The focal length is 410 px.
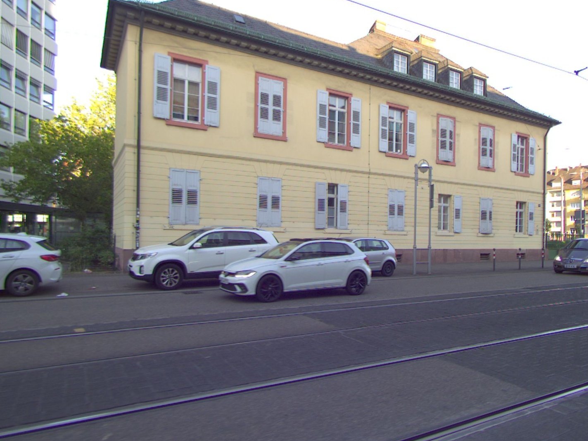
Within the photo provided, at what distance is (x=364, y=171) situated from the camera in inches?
776

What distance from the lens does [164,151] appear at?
15.4m

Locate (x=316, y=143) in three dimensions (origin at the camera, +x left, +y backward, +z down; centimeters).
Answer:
(-105, -1850, -334)

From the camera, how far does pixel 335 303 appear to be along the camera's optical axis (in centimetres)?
813

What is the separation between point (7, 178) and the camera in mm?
28126

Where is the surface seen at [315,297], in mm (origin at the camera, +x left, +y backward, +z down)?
(-525, -9661, 1772)

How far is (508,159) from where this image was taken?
24899mm

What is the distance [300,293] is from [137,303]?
3788mm

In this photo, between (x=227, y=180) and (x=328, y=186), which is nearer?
(x=227, y=180)

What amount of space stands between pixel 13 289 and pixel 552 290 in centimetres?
1322

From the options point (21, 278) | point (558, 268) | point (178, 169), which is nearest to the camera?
point (21, 278)

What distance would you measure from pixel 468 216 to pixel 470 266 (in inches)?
226

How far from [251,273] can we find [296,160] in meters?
8.95

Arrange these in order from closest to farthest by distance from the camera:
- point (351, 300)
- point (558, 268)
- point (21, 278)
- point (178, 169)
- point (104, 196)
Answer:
point (351, 300)
point (21, 278)
point (178, 169)
point (558, 268)
point (104, 196)

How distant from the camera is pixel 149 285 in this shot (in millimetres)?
11628

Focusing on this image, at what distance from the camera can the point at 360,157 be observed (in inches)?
773

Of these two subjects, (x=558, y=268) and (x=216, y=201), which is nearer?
(x=216, y=201)

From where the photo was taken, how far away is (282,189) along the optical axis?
17694mm

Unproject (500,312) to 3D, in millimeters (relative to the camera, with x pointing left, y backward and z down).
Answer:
(-3706, -7069, 1589)

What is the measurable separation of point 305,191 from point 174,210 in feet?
18.8

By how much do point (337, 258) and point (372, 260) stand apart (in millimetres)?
1127

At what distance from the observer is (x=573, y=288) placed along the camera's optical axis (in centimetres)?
1047

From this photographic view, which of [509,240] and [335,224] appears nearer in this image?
[335,224]
